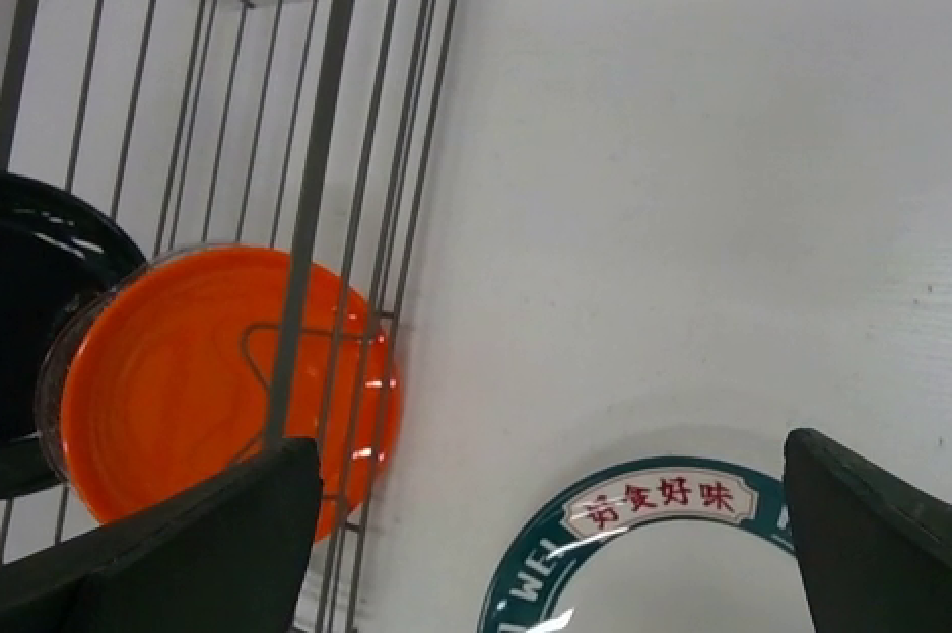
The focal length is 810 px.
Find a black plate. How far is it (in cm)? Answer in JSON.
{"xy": [21, 254], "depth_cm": 36.8}
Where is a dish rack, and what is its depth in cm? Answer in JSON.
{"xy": [230, 65], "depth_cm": 51.9}
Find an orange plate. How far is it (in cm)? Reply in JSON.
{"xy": [171, 372], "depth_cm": 34.5}
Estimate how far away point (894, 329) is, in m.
0.311
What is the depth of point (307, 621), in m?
0.430
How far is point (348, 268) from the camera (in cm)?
37.2
